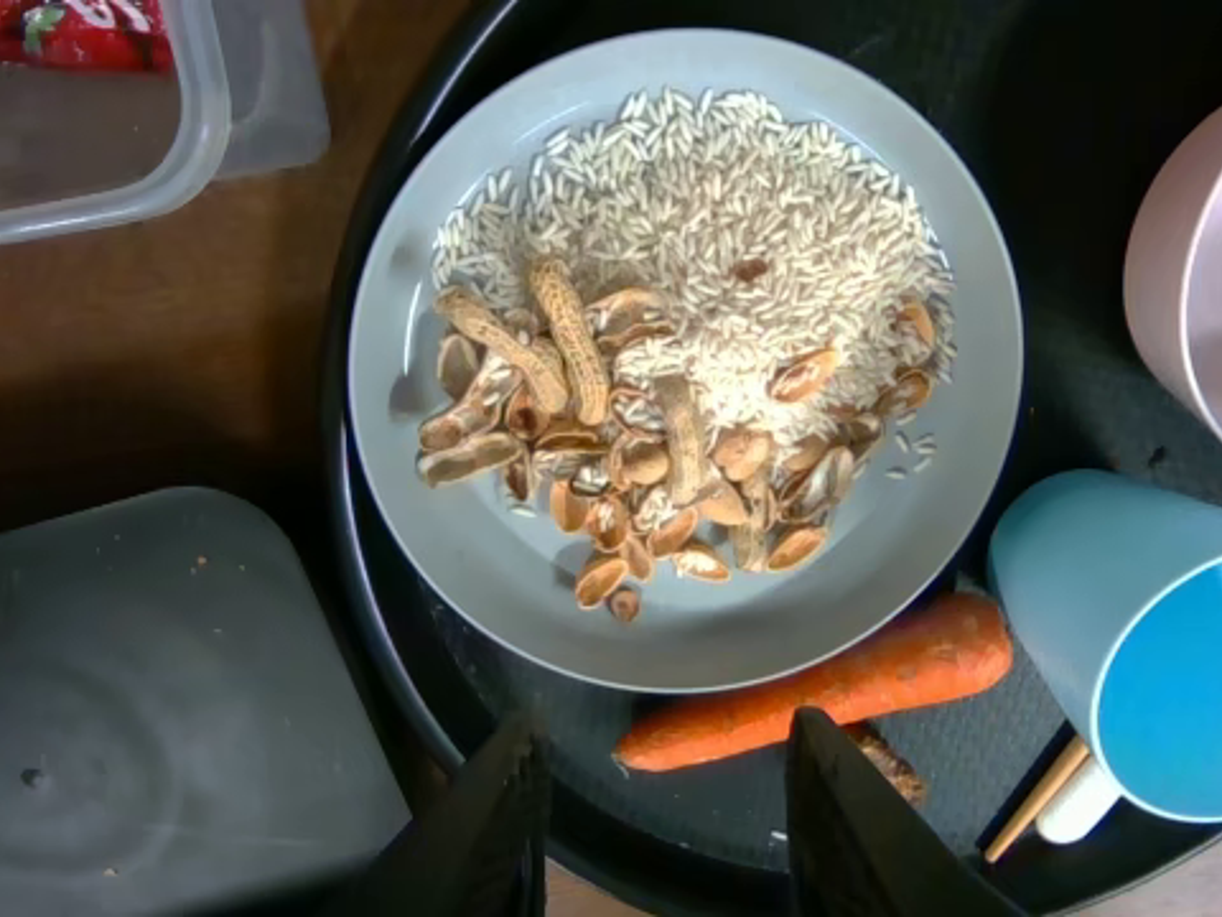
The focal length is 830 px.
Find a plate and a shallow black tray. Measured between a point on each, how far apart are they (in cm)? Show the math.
Plate: at (726, 635), depth ≈ 26.6 cm
Shallow black tray: at (1065, 87), depth ≈ 23.2 cm
Gap across the image ≈ 18.7 cm
Depth gap = 26.6 − 23.2 = 3.4 cm
Total distance = √(gap across the image² + depth gap²) = √(18.7² + 3.4²) = 19.0 cm
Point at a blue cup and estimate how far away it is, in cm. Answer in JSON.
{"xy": [1207, 627], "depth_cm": 23.9}
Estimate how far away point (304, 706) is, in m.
0.271
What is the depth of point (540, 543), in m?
0.258
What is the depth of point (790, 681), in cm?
26.2
